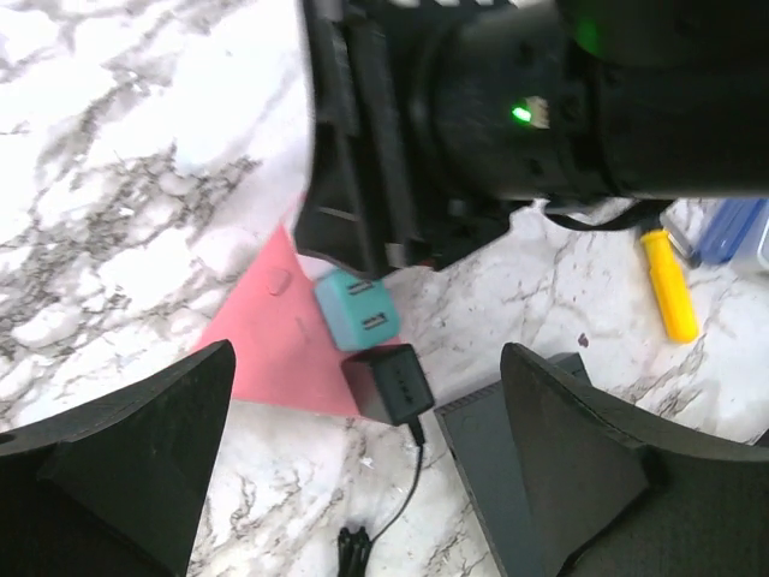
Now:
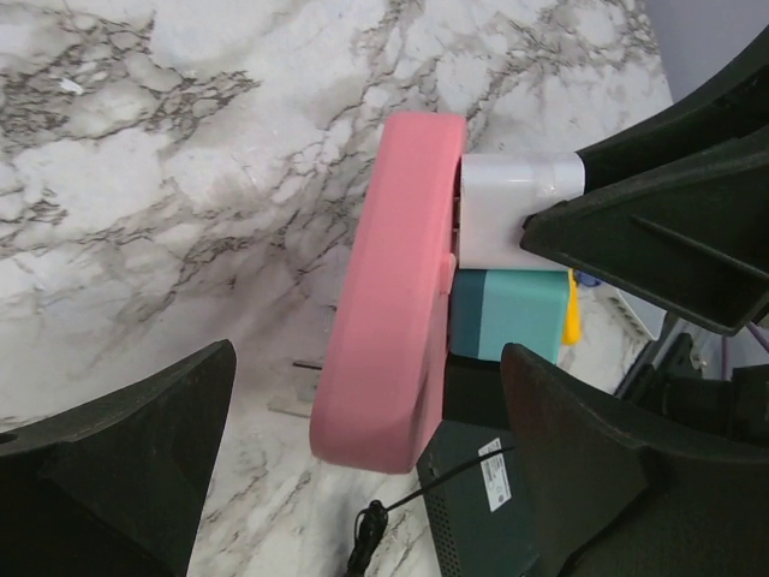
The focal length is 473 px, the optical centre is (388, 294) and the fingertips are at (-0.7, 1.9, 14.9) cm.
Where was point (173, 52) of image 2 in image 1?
[191, 162]
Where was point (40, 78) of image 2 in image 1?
[108, 213]
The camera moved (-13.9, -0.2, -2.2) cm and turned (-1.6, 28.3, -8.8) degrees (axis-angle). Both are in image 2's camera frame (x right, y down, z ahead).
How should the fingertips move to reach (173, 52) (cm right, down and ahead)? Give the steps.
Same point in image 1: (191, 162)
Lens distortion: small
Corrected for the turn = (191, 162) rotated by (1.6, -28.3, 8.8) degrees = (-156, 20)
Disparity in x = -156 - 173 = -329 px
Pixels from centre = -156 - 388 = -544 px
Depth = (focal length * move right - pixels from centre * move ahead) / disparity = (473 * (-13.9) - (-544) * (-2.2)) / (-329) = (-6574.7 - 1196.8) / (-329) = -7771.5 / (-329) = 23.6 cm
Right of the camera: about -10.9 cm
Down from the camera: about -12.3 cm
Offset = (right, down, depth) - fingertips = (-10.9, -12.3, 23.6) - (-0.7, 1.9, 14.9) = (-10.2, -14.2, 8.7) cm
Is that point where the fingertips would close? no
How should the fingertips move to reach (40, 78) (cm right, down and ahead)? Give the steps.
Same point in image 1: (108, 213)
Lens distortion: small
Corrected for the turn = (108, 213) rotated by (1.6, -28.3, 8.8) degrees = (-366, 46)
Disparity in x = -366 - 40 = -406 px
Pixels from centre = -366 - 388 = -754 px
Depth = (focal length * move right - pixels from centre * move ahead) / disparity = (473 * (-13.9) - (-754) * (-2.2)) / (-406) = (-6574.7 - 1658.8) / (-406) = -8233.5 / (-406) = 20.3 cm
Right of the camera: about -15.2 cm
Down from the camera: about -9.4 cm
Offset = (right, down, depth) - fingertips = (-15.2, -9.4, 20.3) - (-0.7, 1.9, 14.9) = (-14.5, -11.3, 5.4) cm
Is that point where the fingertips would close? no
